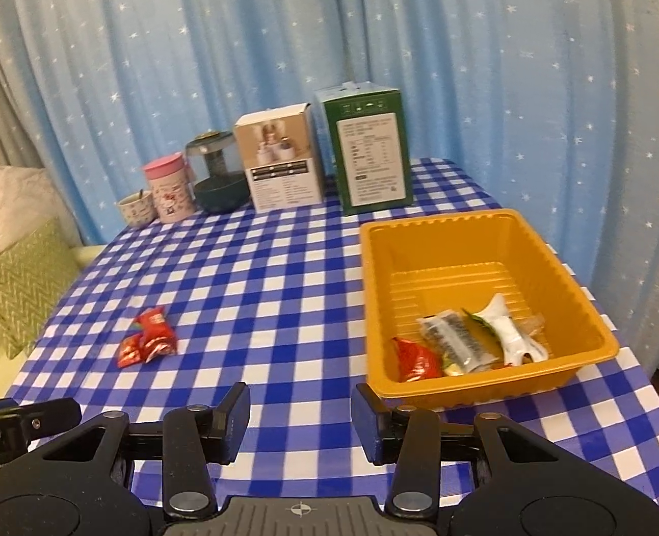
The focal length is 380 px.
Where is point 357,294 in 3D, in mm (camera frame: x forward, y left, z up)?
(468, -34, -32)

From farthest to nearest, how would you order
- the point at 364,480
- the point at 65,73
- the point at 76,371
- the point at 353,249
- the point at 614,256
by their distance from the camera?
the point at 65,73
the point at 614,256
the point at 353,249
the point at 76,371
the point at 364,480

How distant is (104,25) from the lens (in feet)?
2.73

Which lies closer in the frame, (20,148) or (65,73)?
(65,73)

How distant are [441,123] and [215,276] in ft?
2.15

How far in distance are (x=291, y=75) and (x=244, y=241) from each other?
0.53m

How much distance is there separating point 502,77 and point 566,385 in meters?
0.74

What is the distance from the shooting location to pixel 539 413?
0.28 meters

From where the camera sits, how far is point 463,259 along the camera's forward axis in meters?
0.47

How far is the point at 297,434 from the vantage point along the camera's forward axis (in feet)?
1.01

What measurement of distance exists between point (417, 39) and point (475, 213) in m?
0.52

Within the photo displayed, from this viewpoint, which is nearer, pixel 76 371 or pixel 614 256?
pixel 76 371

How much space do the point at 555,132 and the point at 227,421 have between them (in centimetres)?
96.8

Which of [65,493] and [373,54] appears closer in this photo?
[65,493]

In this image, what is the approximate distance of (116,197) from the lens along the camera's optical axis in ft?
4.06

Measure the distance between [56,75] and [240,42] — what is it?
29.87 inches

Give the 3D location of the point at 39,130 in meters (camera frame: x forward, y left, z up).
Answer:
(1.091, 1.097, 0.565)

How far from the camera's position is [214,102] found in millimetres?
942

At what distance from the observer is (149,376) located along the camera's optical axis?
1.295 ft

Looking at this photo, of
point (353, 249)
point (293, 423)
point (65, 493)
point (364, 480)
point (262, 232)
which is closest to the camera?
point (65, 493)

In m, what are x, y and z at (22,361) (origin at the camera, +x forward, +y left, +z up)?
(0.964, 1.047, -0.299)

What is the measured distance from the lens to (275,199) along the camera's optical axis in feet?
2.37

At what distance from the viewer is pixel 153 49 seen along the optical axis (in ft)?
2.85
